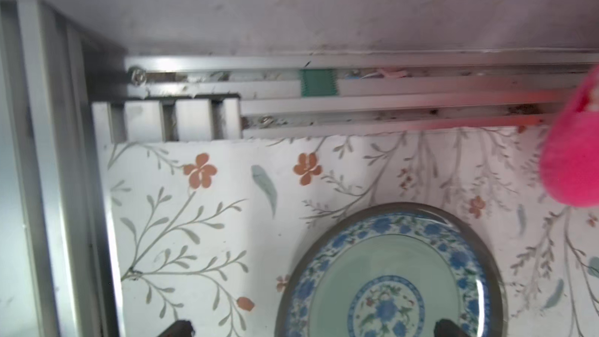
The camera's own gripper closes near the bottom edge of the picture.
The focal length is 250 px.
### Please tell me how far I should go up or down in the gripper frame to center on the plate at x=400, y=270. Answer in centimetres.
down 3.0 cm

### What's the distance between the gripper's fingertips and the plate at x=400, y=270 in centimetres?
approx. 8.5 cm

